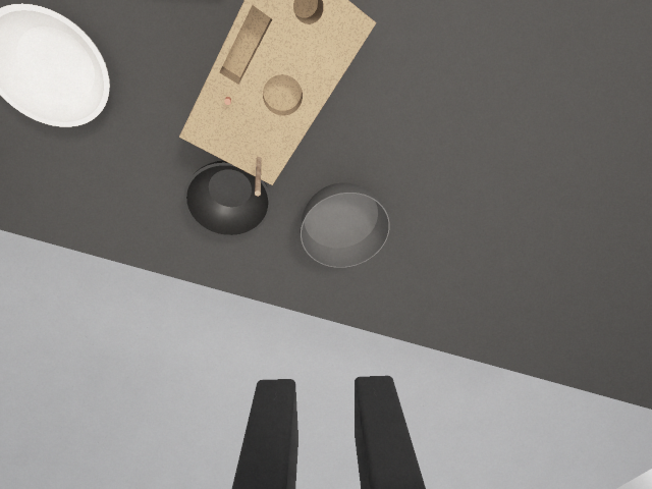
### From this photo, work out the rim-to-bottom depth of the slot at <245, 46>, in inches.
1.0 in

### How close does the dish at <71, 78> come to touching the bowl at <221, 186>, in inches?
3.8 in

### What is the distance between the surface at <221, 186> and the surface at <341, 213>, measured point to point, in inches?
5.7 in

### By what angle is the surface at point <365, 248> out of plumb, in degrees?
11°

